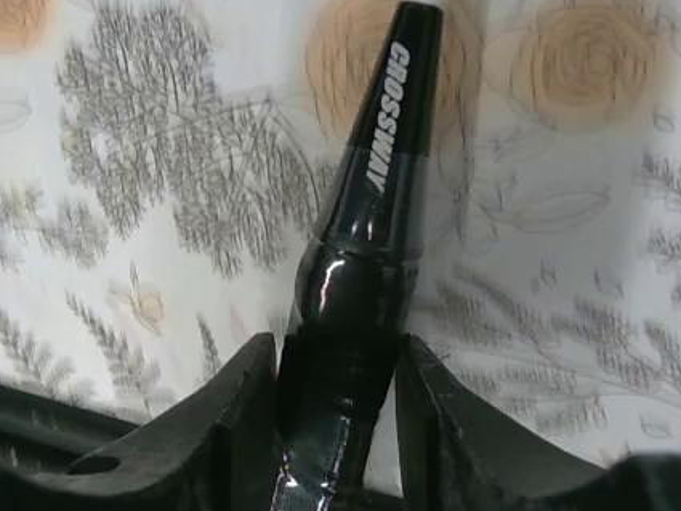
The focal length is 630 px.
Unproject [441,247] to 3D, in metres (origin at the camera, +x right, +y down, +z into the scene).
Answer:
(0.024, -0.002, 0.149)

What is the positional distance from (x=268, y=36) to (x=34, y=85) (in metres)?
0.069

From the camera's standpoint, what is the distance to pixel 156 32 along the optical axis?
0.513 ft

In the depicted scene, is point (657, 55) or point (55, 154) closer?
point (657, 55)

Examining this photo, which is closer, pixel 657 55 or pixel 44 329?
pixel 657 55

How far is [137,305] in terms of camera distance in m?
0.177

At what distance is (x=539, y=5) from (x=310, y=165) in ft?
0.202

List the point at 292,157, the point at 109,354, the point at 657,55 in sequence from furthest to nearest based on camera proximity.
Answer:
the point at 109,354
the point at 292,157
the point at 657,55

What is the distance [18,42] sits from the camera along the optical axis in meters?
0.167

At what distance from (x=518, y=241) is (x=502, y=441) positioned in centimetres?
7.2

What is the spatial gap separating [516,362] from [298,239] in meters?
0.061

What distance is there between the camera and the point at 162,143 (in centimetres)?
16.3

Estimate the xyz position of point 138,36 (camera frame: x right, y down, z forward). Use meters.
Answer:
(-0.051, -0.055, 0.158)

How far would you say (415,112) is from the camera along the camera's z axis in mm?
125

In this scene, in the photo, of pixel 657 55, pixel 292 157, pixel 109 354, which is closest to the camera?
pixel 657 55

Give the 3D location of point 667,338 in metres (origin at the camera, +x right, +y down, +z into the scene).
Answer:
(0.074, 0.019, 0.140)

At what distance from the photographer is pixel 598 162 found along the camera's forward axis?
0.136 metres

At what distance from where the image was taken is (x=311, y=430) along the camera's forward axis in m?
0.133

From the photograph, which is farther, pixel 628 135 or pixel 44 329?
pixel 44 329

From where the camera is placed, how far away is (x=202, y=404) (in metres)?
0.100

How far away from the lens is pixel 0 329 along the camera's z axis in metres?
0.193

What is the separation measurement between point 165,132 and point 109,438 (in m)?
0.097
